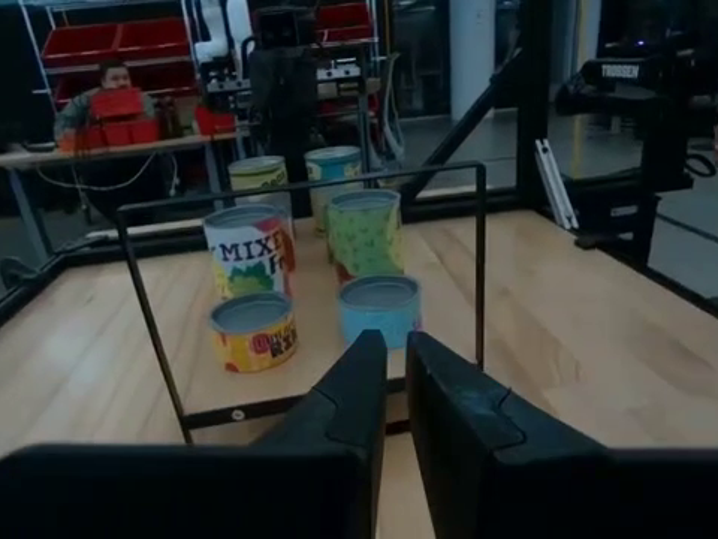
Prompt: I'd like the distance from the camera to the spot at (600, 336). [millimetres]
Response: ~430 mm

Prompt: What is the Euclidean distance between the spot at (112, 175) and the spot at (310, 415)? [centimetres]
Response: ~360.3 cm

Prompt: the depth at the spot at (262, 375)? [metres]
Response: ~0.339 m

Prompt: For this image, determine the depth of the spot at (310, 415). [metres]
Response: ~0.066 m

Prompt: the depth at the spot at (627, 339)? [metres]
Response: ~0.422 m

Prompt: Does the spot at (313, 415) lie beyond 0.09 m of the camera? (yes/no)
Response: No

